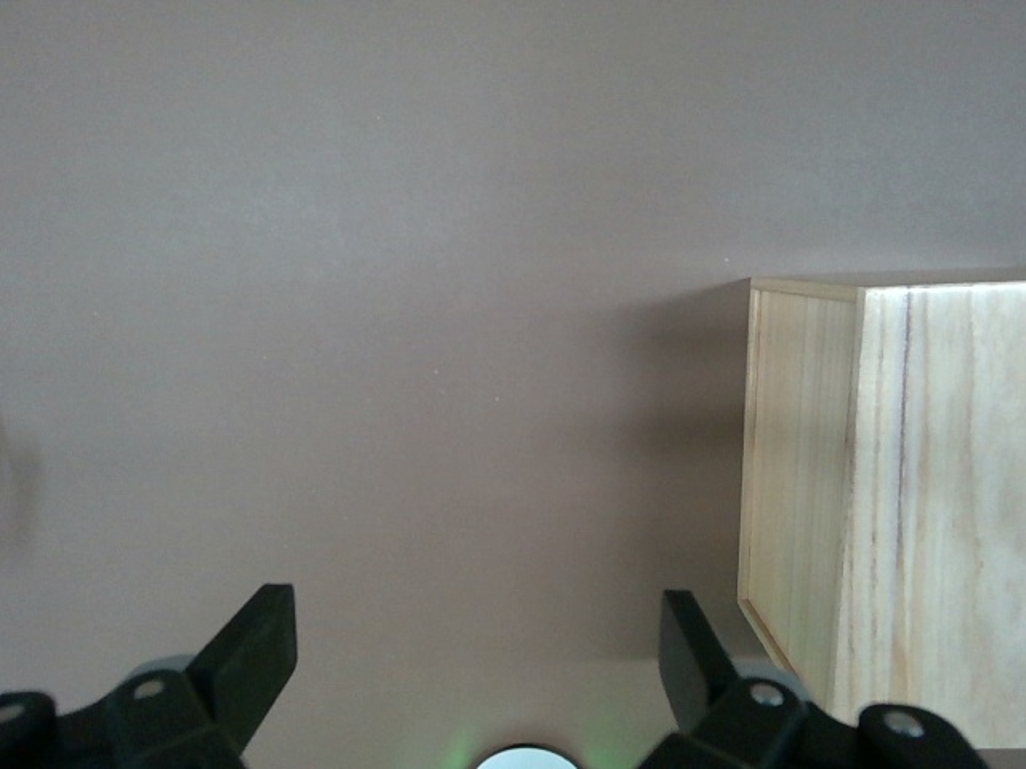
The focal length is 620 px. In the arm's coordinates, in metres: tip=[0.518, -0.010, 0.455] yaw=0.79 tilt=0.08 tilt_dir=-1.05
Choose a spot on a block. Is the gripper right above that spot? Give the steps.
Block: at (882, 580)
Spot straight below the gripper: (517, 377)
Error right in the picture ≈ 0.256 m
Error up in the picture ≈ -0.118 m
Picture right, in the arm's axes = (cos(yaw), sin(yaw)) = (cos(0.79), sin(0.79)) = (0.704, 0.710)
Picture up, in the arm's axes = (-sin(yaw), cos(yaw)) = (-0.710, 0.704)
Move = error right · picture right + error up · picture up = 0.256 · (0.704, 0.710) + (-0.118) · (-0.710, 0.704) = (0.264, 0.099) m
Target = tip + move = (0.518, -0.010) + (0.264, 0.099) = (0.782, 0.089) m
Distance to move = √(0.264² + 0.099²) = 0.282 m
Lined up (within 0.02 m)? 0.282 ≥ 0.02, so no
